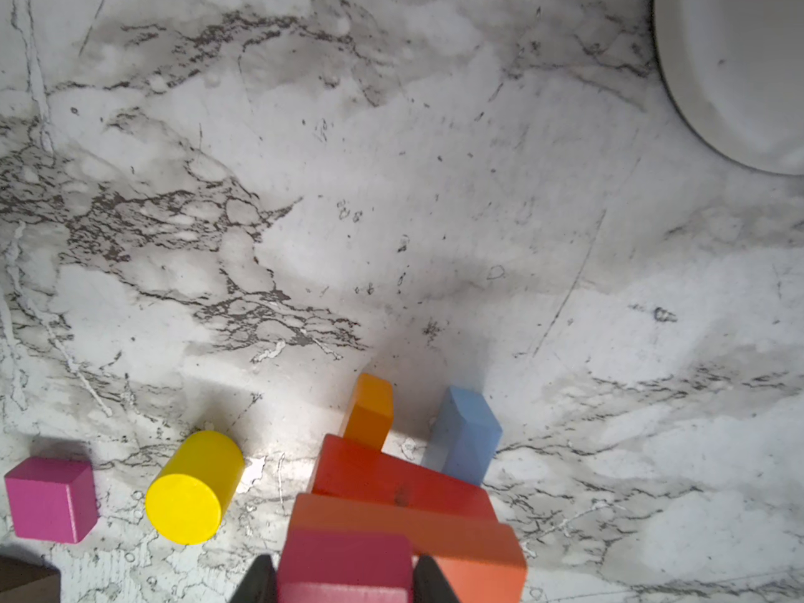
**To put the pink-red cube located at 50,487 dead centre, is aiming the camera a bit more to the right the correct fix?
[1] yes
[2] no**
[2] no

**To get the pink-red cube located at 50,487 sliding toward the orange brick located at 370,409, which side of it do I hit, right or left, camera view?
[1] right
[2] left**
[2] left

